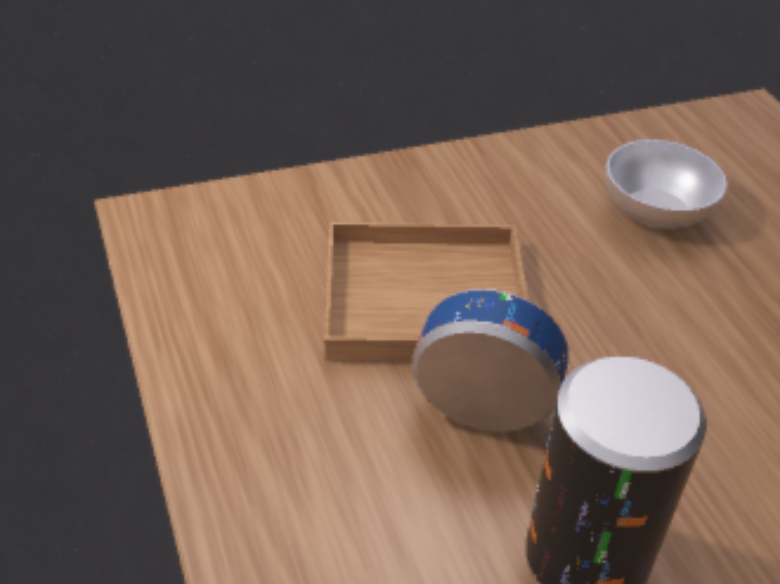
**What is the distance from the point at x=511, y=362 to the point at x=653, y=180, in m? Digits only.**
0.295

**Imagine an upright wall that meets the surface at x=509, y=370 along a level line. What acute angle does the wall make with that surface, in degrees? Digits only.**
0

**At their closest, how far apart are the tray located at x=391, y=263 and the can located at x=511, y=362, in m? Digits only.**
0.015

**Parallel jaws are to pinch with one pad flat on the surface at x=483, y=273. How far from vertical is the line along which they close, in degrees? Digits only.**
0

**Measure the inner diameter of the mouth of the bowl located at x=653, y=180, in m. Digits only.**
0.085

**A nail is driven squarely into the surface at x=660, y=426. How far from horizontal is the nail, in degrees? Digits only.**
90

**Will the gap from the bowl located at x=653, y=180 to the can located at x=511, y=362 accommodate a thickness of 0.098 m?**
yep

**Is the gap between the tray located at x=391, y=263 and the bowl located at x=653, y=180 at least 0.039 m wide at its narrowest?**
yep

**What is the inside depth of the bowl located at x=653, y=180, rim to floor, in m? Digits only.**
0.031

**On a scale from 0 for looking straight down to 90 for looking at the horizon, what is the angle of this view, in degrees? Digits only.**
48

